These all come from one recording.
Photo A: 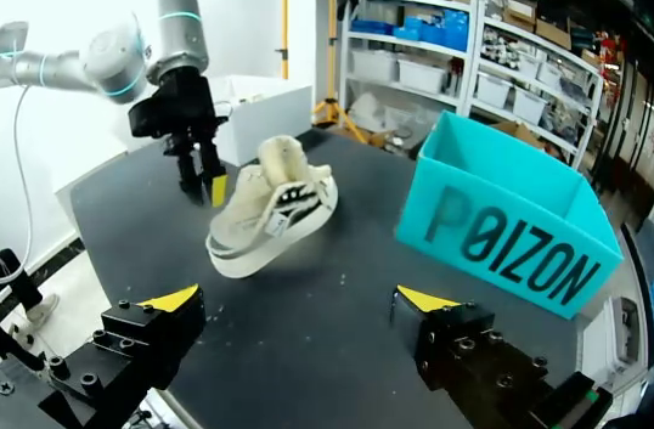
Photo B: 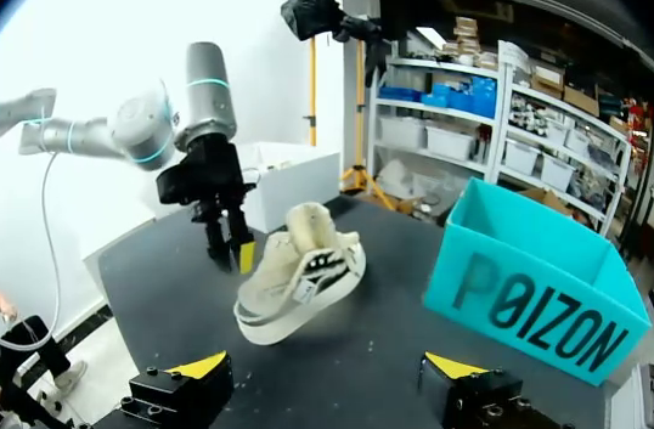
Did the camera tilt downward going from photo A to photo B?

No

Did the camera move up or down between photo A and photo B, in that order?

Up

